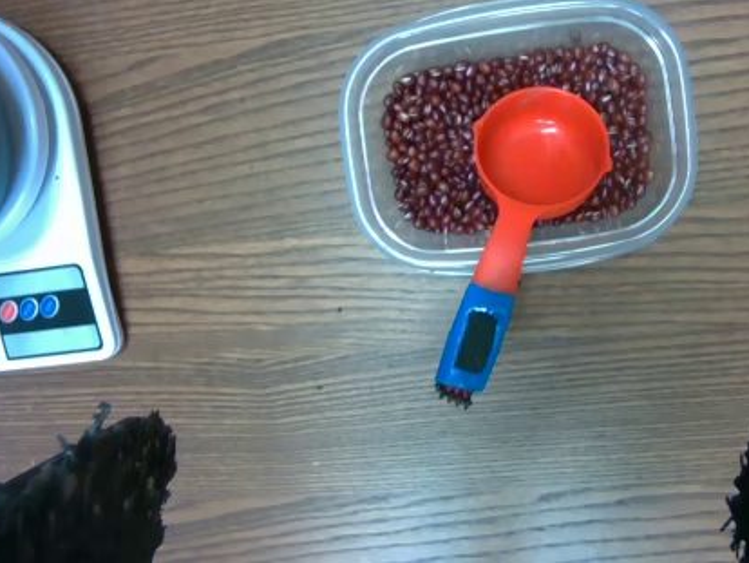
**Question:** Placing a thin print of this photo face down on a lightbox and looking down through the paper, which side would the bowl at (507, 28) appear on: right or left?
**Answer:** left

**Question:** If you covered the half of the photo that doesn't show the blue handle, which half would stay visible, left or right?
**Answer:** right

